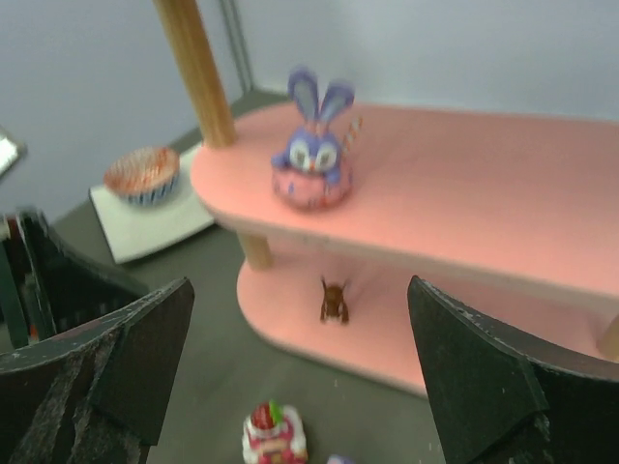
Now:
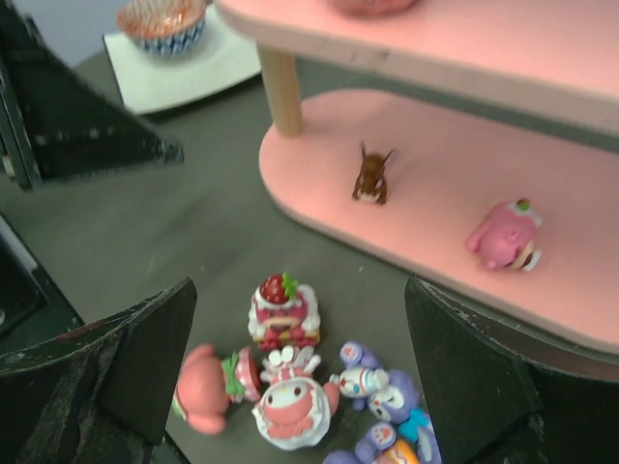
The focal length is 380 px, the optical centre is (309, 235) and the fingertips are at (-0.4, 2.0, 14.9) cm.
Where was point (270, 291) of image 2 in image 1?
[259, 419]
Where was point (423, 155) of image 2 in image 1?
[372, 276]
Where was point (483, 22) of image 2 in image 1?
[392, 212]
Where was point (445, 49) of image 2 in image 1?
[368, 236]
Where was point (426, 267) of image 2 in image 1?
[390, 376]
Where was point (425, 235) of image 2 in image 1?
[385, 348]
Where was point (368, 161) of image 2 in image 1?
[328, 292]
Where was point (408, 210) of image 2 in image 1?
[368, 327]
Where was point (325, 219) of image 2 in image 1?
[299, 342]
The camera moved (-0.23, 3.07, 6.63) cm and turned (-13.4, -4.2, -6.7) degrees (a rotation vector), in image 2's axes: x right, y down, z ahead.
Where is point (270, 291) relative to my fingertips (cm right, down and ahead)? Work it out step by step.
Same point in image 1: (259, 419)
Lens distortion: small, but the parallax is too slight for a reliable depth
Estimated depth ≈ 24.7 cm
Right of the camera = (x - centre x) × depth / focal length = (270 - 309) × 24.7 / 380 = -2.5 cm
Down from the camera = (y - centre y) × depth / focal length = (291 - 235) × 24.7 / 380 = 3.6 cm
Offset = (right, down, depth) - fingertips = (-2.5, 3.6, 24.7) - (-0.4, 2.0, 14.9) = (-2.1, 1.6, 9.8) cm
Between the fingers? no
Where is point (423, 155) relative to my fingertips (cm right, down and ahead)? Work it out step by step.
Same point in image 1: (372, 276)
Lens distortion: small
Corrected for the turn = (372, 276) rotated by (13.4, 4.2, 6.7) degrees = (401, 196)
Disparity in y = 196 - 155 = 41 px
Pixels from centre = 196 - 235 = -39 px
Depth = (focal length × move down - pixels from centre × move ahead) / disparity = (380 × 3.07 - (-39) × 6.63) / 41 = (1166.6 - (-258.57)) / 41 = 1425.17 / 41 = 34.8 cm
Right of the camera = (x - centre x) × depth / focal length = (423 - 309) × 34.8 / 380 = 10.4 cm
Down from the camera = (y - centre y) × depth / focal length = (155 - 235) × 34.8 / 380 = -7.3 cm
Offset = (right, down, depth) - fingertips = (10.4, -7.3, 34.8) - (-0.4, 2.0, 14.9) = (10.8, -9.3, 19.9) cm
Between the fingers? no
